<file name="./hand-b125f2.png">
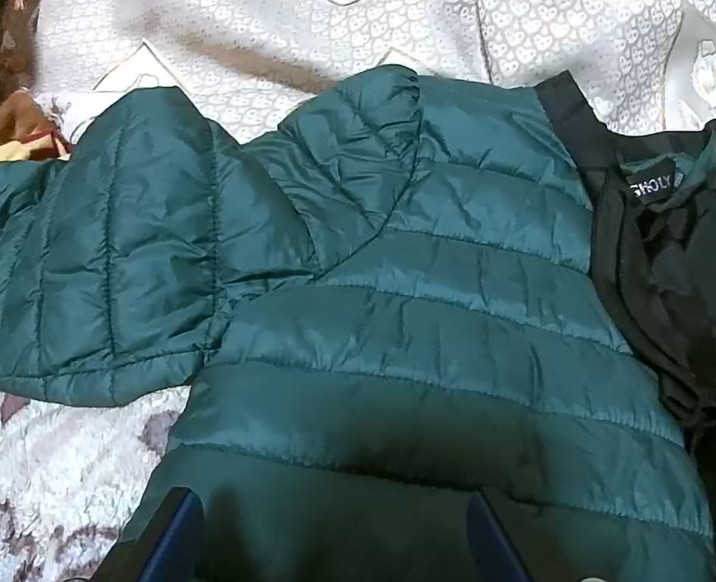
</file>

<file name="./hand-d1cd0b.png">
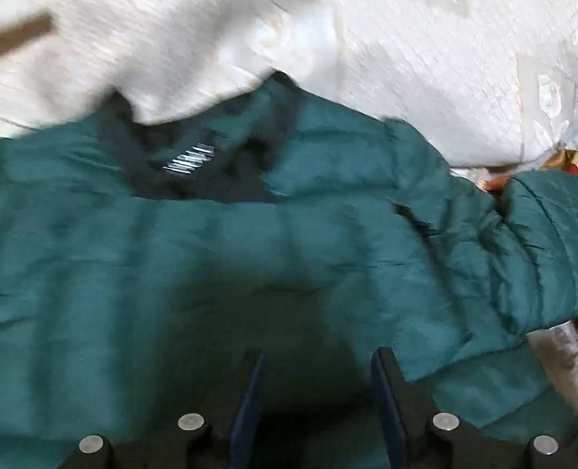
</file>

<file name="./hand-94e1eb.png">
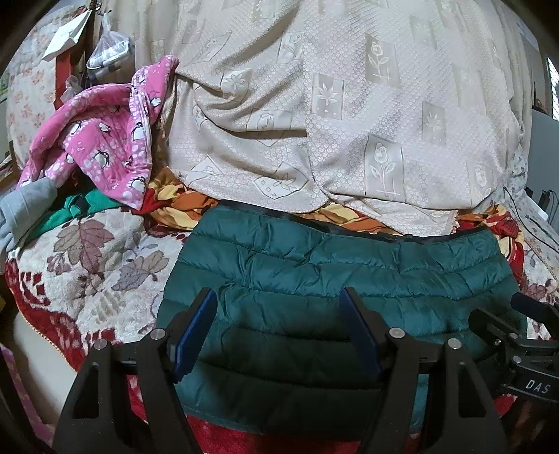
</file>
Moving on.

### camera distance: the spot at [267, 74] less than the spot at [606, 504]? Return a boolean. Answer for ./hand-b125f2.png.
False

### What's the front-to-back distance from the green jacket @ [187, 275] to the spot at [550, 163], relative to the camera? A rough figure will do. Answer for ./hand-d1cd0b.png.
8 inches

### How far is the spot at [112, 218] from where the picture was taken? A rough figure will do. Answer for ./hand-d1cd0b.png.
8 inches

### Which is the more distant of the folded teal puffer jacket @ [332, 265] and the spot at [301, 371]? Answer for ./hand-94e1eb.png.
The folded teal puffer jacket @ [332, 265]

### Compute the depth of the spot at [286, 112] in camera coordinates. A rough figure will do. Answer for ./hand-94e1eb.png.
19 inches

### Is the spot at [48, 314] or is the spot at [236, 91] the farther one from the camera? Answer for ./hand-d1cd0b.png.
The spot at [236, 91]

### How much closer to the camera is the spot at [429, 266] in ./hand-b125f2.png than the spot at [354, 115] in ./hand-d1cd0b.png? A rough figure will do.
2 inches

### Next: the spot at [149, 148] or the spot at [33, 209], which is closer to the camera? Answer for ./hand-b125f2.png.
The spot at [149, 148]

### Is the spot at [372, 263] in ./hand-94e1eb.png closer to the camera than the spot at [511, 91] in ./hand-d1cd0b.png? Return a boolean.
True

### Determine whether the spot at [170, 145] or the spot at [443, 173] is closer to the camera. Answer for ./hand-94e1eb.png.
The spot at [443, 173]

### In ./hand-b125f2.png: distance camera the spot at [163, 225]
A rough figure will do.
8 inches

